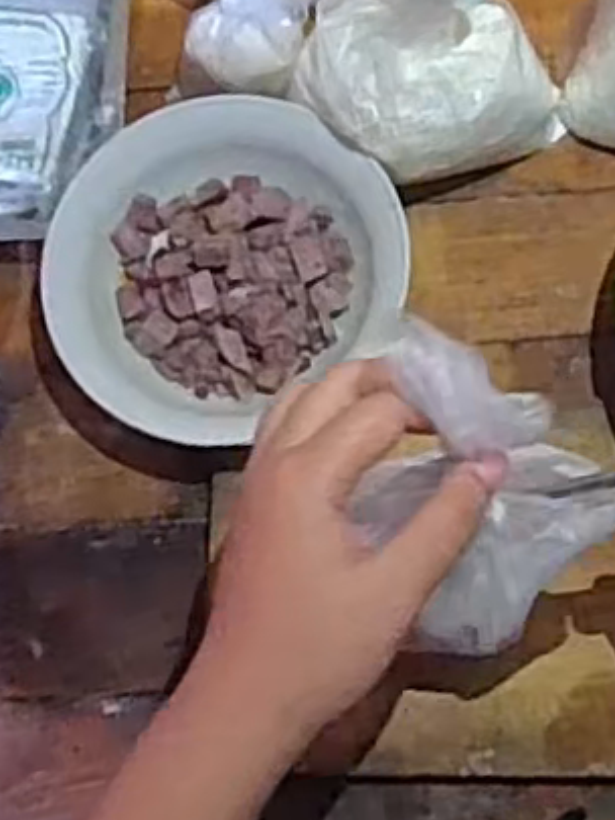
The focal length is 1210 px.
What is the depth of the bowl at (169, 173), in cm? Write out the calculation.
Edges: (39, 267), (412, 267)
Physical size ≈ 20.0 cm
Size in pixels = 412 - 39 = 373 px
Distance from the camera = focal length · physical size / size in pixels = 1210 · 20.0 / 373 = 64.9 cm
